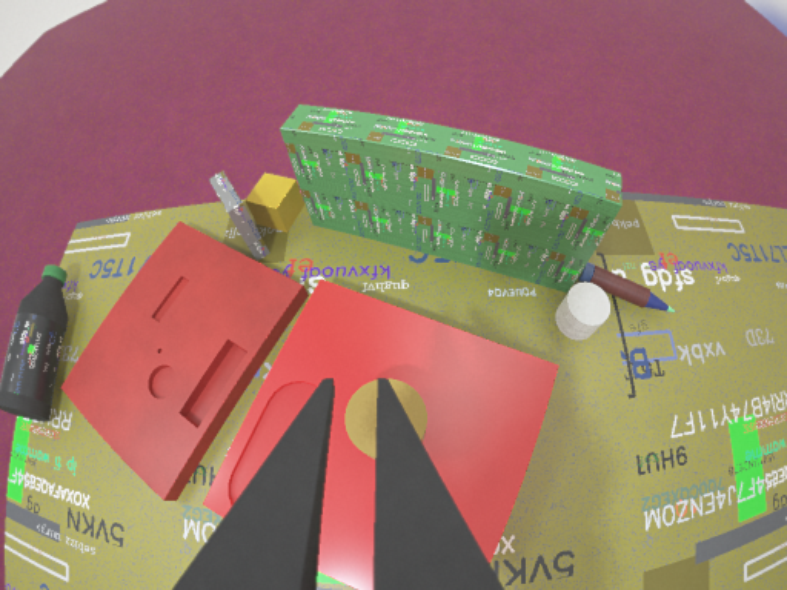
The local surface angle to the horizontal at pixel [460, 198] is 90 degrees.
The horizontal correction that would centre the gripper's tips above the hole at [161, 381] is 19.7 centimeters.
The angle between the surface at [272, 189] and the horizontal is 0 degrees.
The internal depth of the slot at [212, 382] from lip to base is 1.3 centimeters.
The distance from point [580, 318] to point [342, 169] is 21.6 centimeters.
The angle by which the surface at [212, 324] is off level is 0 degrees.
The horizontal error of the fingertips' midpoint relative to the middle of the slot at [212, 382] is 14.9 centimeters.
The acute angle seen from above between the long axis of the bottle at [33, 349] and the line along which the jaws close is 86 degrees.
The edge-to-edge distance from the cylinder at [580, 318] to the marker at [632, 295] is 1.5 centimeters.
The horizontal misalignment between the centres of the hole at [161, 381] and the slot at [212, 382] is 5.0 centimeters.
